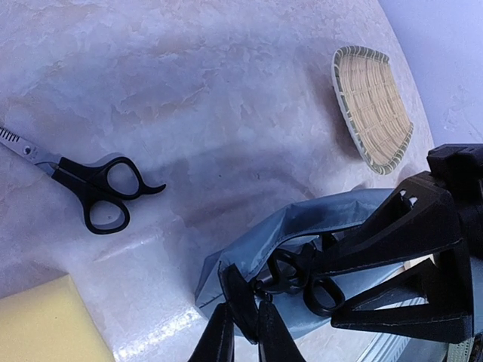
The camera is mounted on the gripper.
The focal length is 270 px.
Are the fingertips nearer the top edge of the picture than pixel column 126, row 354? yes
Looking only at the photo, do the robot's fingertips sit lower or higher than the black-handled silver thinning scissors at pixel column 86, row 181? lower
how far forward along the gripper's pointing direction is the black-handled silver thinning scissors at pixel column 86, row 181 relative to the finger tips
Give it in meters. 0.075 m
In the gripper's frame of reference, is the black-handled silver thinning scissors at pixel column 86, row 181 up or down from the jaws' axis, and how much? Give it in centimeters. 2.0 cm up
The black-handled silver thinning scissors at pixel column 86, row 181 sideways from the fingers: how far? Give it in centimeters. 10.1 cm left
